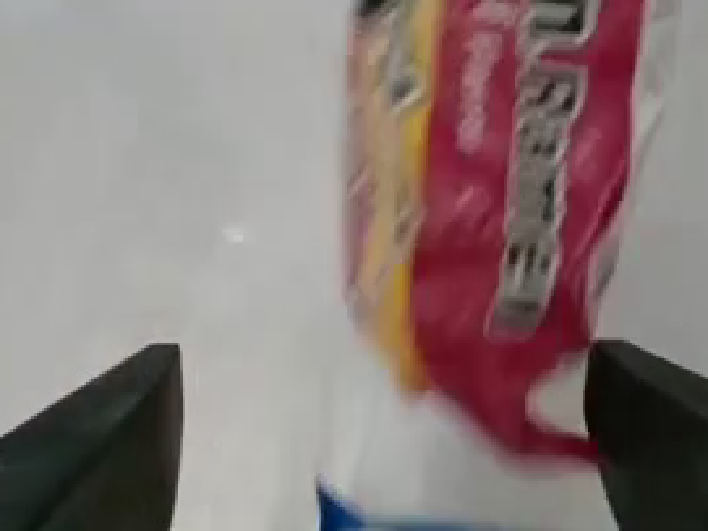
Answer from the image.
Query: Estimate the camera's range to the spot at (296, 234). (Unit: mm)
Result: 327 millimeters, roughly.
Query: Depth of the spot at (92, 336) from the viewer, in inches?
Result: Somewhere near 12.5 inches.
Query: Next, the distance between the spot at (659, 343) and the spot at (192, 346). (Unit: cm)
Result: ~16.2 centimeters
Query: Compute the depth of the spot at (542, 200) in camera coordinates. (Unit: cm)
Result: Depth: 11.2 centimeters.
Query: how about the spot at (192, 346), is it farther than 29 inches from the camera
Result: No.
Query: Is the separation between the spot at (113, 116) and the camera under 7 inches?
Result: No.
